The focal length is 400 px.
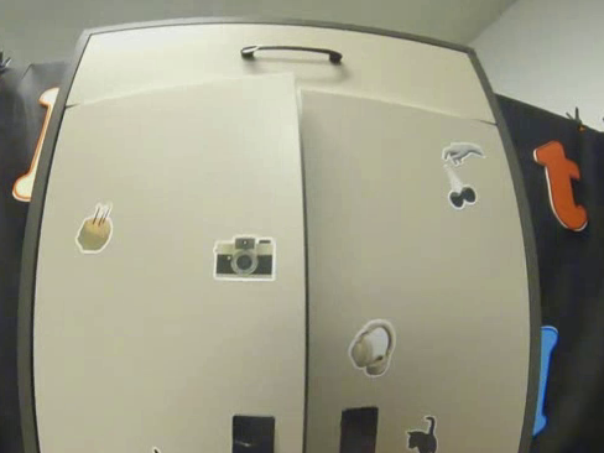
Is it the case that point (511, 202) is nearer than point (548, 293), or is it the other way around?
point (511, 202)

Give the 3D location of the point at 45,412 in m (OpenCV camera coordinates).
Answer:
(-0.207, 0.166, 0.237)

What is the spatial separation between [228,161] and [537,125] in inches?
37.69

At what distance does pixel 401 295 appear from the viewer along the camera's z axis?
328 millimetres

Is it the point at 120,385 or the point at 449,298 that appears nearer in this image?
the point at 120,385

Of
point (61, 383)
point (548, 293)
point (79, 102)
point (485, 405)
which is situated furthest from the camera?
point (548, 293)

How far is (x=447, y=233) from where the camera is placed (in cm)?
35.5

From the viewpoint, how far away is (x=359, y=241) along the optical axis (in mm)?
337

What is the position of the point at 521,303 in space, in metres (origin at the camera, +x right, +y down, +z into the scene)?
(0.223, 0.075, 0.347)

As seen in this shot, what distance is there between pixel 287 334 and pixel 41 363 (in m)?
0.20

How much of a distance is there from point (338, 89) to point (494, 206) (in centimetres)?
20.8

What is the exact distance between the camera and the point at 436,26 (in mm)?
1566

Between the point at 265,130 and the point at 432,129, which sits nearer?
the point at 265,130

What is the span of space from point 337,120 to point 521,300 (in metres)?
0.27

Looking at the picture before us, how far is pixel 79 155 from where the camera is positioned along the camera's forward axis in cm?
31.4

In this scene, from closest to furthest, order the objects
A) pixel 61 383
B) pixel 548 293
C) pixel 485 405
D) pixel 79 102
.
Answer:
pixel 61 383, pixel 485 405, pixel 79 102, pixel 548 293

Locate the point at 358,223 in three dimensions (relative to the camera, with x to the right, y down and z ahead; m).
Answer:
(0.049, -0.004, 0.342)

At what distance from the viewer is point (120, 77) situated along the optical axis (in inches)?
14.65

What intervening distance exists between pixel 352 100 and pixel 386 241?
6.62 inches

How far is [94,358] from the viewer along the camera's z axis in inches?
10.03

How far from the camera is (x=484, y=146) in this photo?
40.2 centimetres

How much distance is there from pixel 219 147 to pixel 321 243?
12.2cm

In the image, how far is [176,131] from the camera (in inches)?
12.59
